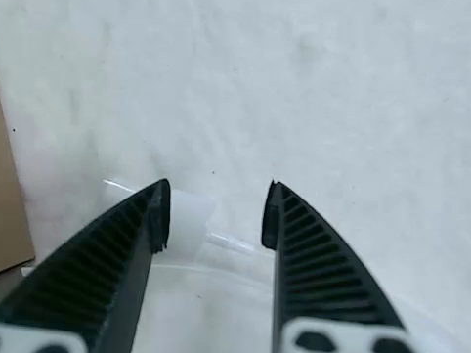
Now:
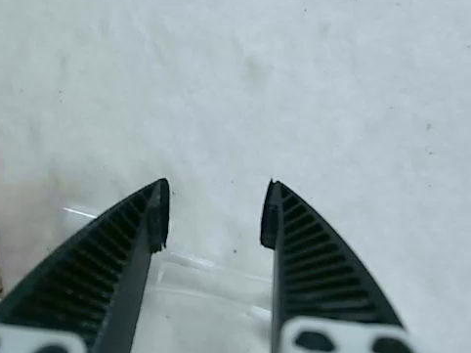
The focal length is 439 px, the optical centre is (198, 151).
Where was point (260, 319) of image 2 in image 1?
hidden
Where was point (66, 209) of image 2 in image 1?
[105, 181]
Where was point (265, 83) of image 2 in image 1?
[314, 65]
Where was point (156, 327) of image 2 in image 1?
[188, 306]
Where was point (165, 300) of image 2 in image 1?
[198, 280]
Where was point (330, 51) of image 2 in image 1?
[386, 36]
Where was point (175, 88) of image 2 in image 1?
[220, 64]
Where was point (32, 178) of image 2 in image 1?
[70, 147]
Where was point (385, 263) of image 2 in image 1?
[426, 259]
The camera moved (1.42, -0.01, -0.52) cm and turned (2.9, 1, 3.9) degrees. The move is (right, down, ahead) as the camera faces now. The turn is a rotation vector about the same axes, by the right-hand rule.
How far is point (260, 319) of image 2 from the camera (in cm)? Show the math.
Match in image 1: hidden, so can't triangulate
Estimated depth: about 17.4 cm
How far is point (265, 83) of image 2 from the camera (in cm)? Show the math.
Match in image 1: (314, 65)
Lens distortion: small
With the camera's turn undone = (314, 65) rotated by (-2.9, -1, -3.9) degrees = (300, 81)
Parallax in x = 300 - 265 = 35 px
Pixels from centre = 300 - 198 = 102 px
Depth = (focal length * move right - pixels from centre * move ahead) / parallax = (439 * 1.42 - 102 * (-0.52)) / 35 = (623.38 - (-53.04)) / 35 = 676.42 / 35 = 19.3 cm
